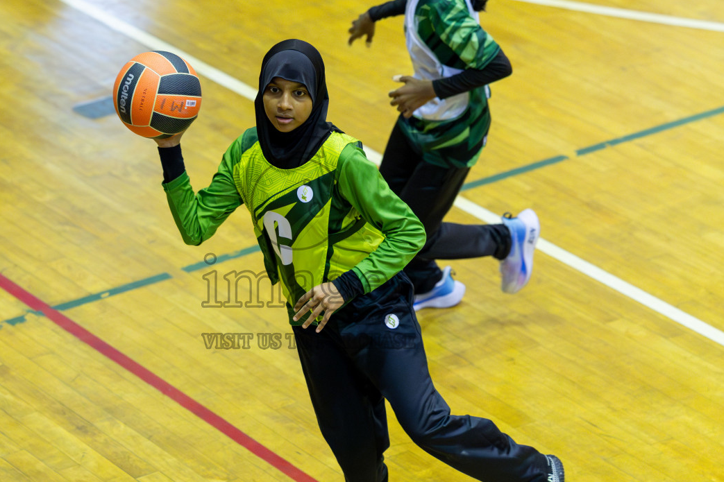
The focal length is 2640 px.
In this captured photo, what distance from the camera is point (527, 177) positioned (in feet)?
53.1

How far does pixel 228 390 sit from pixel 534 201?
3.74m

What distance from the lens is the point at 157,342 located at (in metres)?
13.1

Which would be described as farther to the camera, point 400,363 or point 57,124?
point 57,124

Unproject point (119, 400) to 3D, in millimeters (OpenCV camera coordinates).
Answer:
(-1126, 742, 12245)

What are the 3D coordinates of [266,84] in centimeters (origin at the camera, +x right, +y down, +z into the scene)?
(-31, -51, 857)

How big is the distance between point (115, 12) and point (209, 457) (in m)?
9.58

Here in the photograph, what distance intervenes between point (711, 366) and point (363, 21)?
96.3 inches

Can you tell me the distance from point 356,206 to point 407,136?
3626mm

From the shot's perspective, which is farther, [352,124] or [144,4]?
[144,4]

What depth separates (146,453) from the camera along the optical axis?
11.6 metres

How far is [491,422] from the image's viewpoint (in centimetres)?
933

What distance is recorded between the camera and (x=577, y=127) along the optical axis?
1733cm

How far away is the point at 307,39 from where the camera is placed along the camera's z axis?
64.2ft

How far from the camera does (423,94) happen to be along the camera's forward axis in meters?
11.7

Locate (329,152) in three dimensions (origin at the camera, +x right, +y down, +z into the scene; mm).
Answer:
(-109, -296, 8789)

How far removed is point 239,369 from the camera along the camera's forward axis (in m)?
12.8

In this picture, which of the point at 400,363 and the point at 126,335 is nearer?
the point at 400,363

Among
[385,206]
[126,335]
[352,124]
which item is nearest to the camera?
[385,206]

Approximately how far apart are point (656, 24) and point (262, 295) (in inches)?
276

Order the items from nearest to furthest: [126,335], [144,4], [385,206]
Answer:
[385,206]
[126,335]
[144,4]

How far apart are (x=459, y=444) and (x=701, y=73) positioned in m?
9.99

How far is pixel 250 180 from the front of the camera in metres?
9.03
